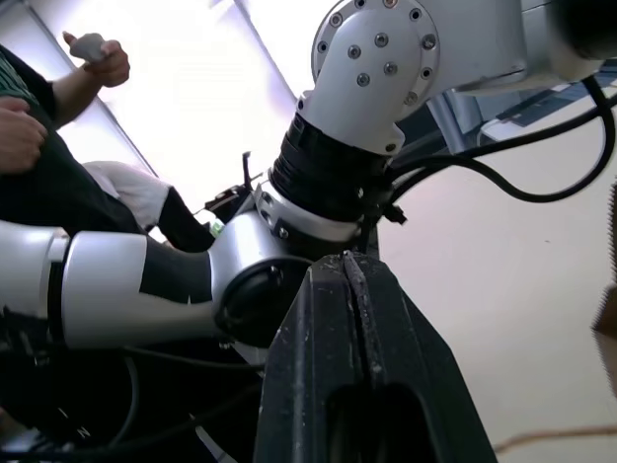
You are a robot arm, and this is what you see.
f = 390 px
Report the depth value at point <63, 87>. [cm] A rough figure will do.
91 centimeters
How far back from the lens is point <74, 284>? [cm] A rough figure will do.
21 centimeters
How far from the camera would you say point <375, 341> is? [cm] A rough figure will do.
6 centimeters
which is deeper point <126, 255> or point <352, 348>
point <126, 255>
